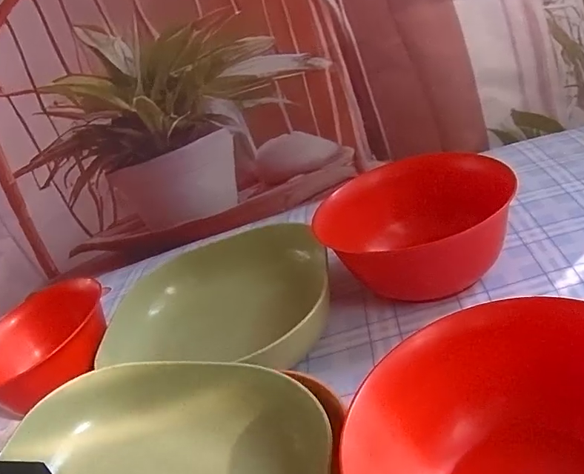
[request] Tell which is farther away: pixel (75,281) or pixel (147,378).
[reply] pixel (75,281)
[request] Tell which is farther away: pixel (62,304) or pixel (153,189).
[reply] pixel (153,189)
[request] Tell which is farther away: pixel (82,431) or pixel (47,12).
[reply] pixel (47,12)
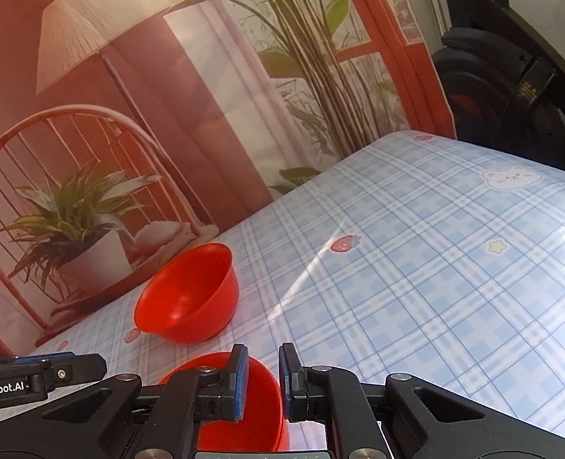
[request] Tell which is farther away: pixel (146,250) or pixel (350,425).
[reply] pixel (146,250)
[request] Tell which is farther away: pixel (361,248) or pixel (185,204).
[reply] pixel (185,204)
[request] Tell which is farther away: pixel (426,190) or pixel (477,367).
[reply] pixel (426,190)
